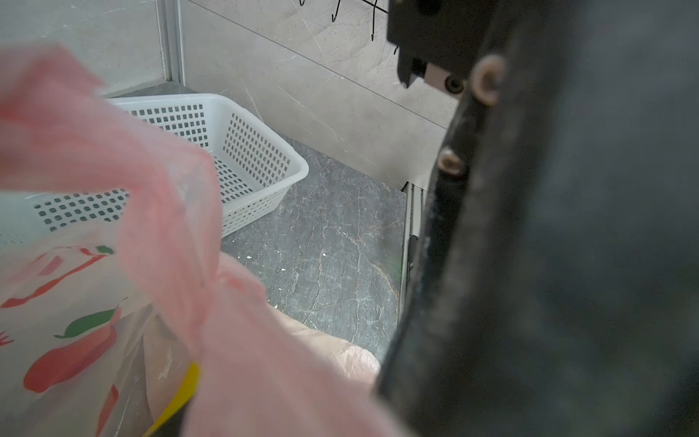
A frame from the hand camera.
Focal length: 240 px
From the lens, point 382,244 is about 518 mm away.
Point 277,248 has a depth from the camera of 420 mm.
Point 317,127 lies at a distance from point 370,65 of about 215 mm.
